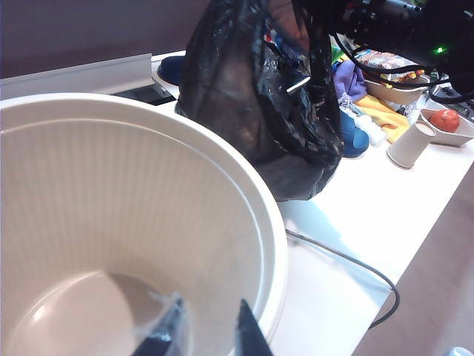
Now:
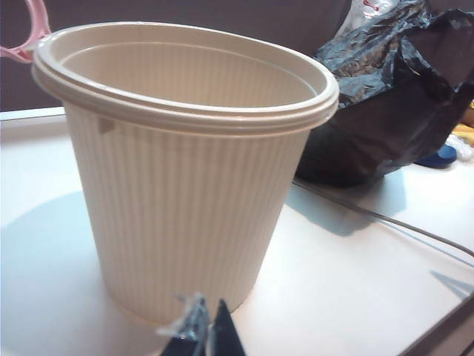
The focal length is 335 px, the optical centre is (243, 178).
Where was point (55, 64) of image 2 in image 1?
out of view
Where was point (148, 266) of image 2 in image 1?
out of view
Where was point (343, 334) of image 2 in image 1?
out of view
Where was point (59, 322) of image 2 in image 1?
out of view
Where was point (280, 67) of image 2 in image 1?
[211, 160]
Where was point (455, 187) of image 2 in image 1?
[367, 181]
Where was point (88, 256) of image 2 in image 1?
out of view
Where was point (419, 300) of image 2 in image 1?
[338, 337]
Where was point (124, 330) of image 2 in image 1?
out of view
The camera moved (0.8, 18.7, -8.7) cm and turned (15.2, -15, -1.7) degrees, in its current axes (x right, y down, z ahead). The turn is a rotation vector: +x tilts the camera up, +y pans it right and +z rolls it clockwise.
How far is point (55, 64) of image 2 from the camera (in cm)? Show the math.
Match in image 1: out of view, so can't triangulate
Depth ≈ 21.8 cm
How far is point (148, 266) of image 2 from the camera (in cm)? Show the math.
Match in image 1: out of view, so can't triangulate
Depth ≈ 30.0 cm
